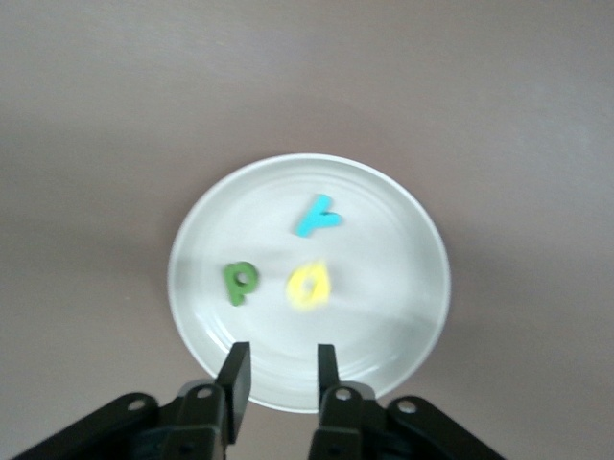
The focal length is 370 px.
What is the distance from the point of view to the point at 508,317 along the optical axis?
11.45 inches

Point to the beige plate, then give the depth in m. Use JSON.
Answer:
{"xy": [384, 288], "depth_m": 0.281}

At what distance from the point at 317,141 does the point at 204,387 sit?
18.7 cm

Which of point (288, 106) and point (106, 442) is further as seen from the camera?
point (288, 106)

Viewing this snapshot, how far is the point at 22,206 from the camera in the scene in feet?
0.921

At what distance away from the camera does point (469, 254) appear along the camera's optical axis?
0.279m

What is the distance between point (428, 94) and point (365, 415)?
0.710ft

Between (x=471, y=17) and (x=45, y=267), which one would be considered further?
(x=45, y=267)

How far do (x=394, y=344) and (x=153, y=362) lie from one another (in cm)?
20.0

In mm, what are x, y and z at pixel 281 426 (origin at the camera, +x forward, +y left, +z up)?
(322, 24, -171)

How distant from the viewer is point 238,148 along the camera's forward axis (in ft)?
0.870

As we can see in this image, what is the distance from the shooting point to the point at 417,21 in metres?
0.242

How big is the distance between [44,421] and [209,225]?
0.816ft

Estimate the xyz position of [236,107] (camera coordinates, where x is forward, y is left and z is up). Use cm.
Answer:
(25.8, 5.1, 8.6)

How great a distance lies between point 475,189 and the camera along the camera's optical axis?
26.8 cm

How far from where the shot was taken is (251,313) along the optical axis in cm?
29.1

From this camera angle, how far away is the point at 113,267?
0.953ft
